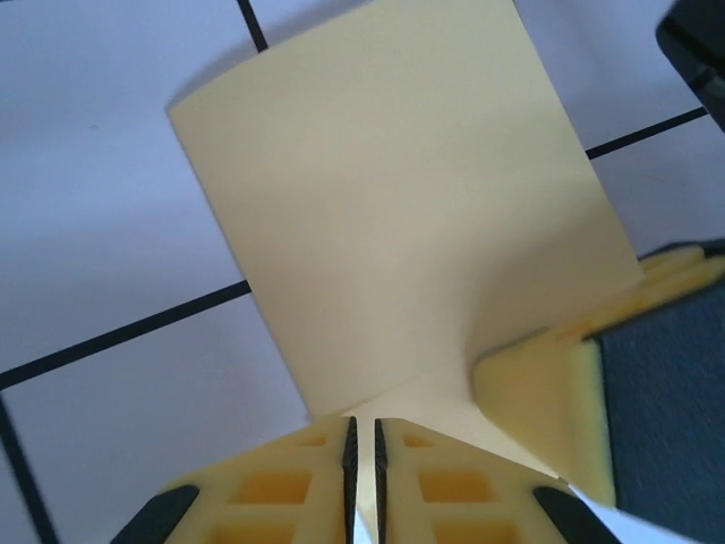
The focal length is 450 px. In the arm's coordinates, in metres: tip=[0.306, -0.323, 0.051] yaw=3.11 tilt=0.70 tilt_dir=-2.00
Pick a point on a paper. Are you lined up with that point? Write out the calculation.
Paper: pixel (391, 164)
Going straight down, the gripper lands at: (324, 413)
Gap right in the image ≈ 0.021 m
Gap up in the image ≈ 0.080 m
Image right, in the arm's axes = (cos(yaw), sin(yaw)) = (cos(3.11), sin(3.11)) = (-1.000, 0.032)
Image up, in the arm's axes = (-sin(yaw), cos(yaw)) = (-0.032, -1.000)
Move = gap right * image right + gap up * image up = 0.021 * (-1.000, 0.032) + 0.080 * (-0.032, -1.000) = (-0.024, -0.079) m
New position = tip + move = (0.306, -0.323) + (-0.024, -0.079) = (0.282, -0.402) m
Length of the move = sqrt((-0.024)^2 + (-0.079)^2) = 0.083 m
Lined up (within 0.02 m)? 0.083 >= 0.02, so no
